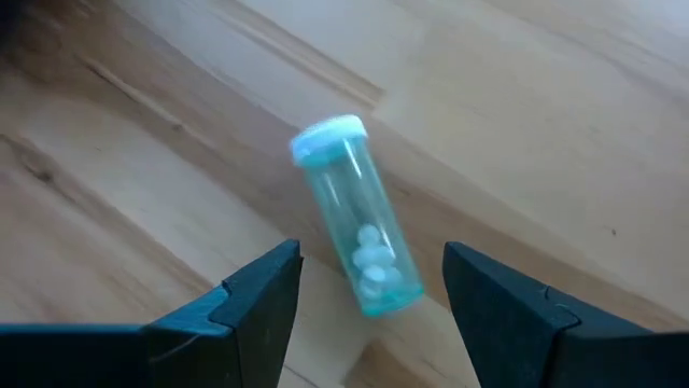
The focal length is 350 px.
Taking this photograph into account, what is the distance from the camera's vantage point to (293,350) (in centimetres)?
12.5

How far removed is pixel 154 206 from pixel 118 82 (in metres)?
0.055

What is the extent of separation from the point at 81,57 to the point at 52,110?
0.083ft

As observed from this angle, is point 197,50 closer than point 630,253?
No

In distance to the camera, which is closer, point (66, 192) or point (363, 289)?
point (363, 289)

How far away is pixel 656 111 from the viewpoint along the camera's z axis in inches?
4.87

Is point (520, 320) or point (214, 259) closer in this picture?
point (520, 320)

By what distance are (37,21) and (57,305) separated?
121 millimetres

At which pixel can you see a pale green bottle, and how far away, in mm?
(356, 220), 122 mm

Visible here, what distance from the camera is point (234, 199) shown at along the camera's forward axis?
133 millimetres

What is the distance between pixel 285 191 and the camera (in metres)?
0.132

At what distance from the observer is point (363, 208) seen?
0.122 metres

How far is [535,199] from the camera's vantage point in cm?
12.4

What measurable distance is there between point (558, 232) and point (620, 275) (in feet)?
0.081

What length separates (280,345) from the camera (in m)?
0.083

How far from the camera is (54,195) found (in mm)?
140

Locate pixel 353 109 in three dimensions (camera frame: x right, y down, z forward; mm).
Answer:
(3, -33, 133)

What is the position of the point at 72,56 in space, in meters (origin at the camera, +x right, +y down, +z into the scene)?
(-0.116, -0.059, 0.146)
